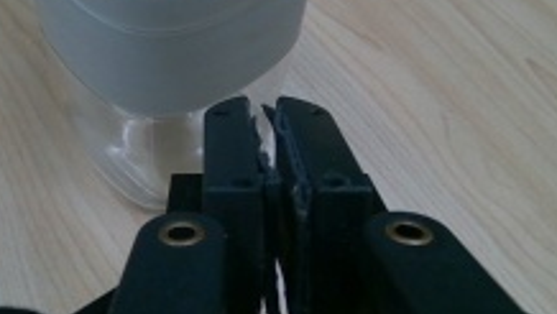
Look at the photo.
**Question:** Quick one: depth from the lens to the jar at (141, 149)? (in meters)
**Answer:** 0.223

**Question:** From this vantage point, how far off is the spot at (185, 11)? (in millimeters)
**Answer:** 122

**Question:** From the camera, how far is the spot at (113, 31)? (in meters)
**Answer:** 0.126

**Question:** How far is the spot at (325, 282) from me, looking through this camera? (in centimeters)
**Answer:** 8.0

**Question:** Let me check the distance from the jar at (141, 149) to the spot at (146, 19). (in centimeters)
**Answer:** 10.9

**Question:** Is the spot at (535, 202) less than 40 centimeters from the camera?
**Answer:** yep

